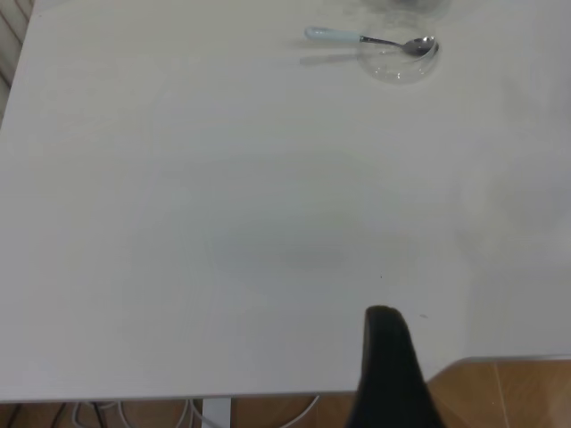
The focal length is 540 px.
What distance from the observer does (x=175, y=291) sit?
1.606 ft

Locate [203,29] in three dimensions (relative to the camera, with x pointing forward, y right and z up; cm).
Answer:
(62.0, -9.9, 21.5)

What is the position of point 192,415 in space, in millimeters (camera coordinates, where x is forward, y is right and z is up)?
(1378, -249, -489)

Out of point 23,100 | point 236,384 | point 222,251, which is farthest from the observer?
point 23,100

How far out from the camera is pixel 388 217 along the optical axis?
1.683 feet

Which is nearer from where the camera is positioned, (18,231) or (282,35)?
(18,231)

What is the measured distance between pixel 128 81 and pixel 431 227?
0.353 m

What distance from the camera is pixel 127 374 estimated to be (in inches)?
18.11

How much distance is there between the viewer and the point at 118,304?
1.595 feet

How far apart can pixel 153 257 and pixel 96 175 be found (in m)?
0.110

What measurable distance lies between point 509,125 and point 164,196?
34.8cm

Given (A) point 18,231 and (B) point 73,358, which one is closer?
(B) point 73,358

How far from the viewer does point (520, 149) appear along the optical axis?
536mm

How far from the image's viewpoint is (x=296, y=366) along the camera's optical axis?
1.501 feet

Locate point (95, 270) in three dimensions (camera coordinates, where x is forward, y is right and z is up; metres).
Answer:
(0.500, -0.178, -0.046)

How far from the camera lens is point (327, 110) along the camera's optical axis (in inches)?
22.34

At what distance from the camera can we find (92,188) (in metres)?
0.537

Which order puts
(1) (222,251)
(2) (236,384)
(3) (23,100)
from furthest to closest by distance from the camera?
1. (3) (23,100)
2. (1) (222,251)
3. (2) (236,384)

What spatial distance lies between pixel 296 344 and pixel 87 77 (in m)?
0.369

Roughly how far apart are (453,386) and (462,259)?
92.5 cm

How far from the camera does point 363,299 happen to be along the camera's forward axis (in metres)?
0.480

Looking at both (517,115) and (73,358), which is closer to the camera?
(73,358)

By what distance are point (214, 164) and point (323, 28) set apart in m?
0.203
